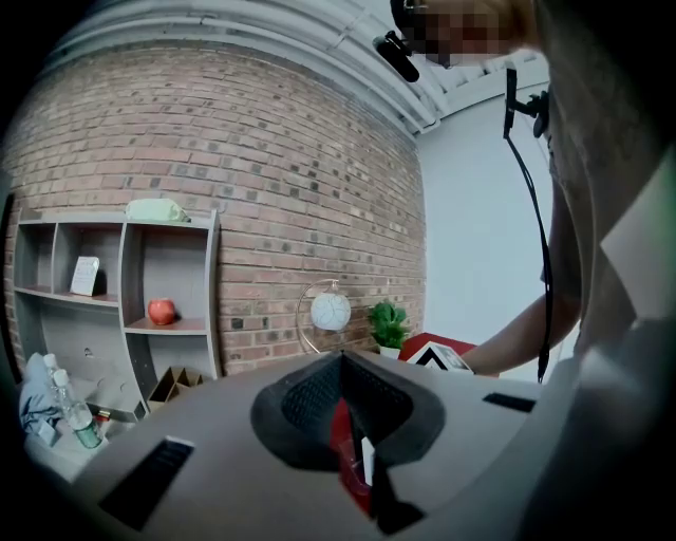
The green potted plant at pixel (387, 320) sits 75 cm from the camera.
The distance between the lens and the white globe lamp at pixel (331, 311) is 47 cm.
